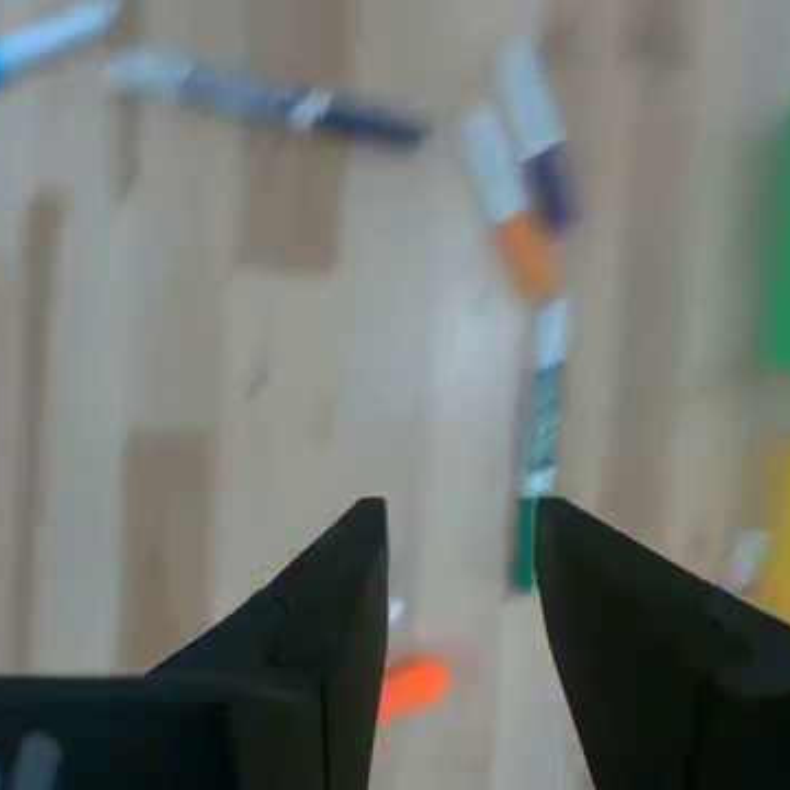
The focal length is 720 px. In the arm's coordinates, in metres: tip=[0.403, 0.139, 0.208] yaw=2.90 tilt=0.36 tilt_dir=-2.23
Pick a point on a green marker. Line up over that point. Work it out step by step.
Green marker: pixel (540, 439)
Where the gripper would land: (343, 422)
Offset right in the image ≈ 0.092 m
Offset up in the image ≈ -0.008 m
Image right, in the arm's axes = (cos(yaw), sin(yaw)) = (cos(2.90), sin(2.90)) = (-0.971, 0.239)
Image up, in the arm's axes = (-sin(yaw), cos(yaw)) = (-0.239, -0.971)
Move = offset right · image right + offset up · image up = 0.092 · (-0.971, 0.239) + (-0.008) · (-0.239, -0.971) = (-0.087, 0.030) m
Goal = tip + move = (0.403, 0.139) + (-0.087, 0.030) = (0.316, 0.169) m
Length of the move = √((-0.087)² + 0.030²) = 0.092 m
Lined up to begin with (within 0.02 m)? 0.092 ≥ 0.02, so no
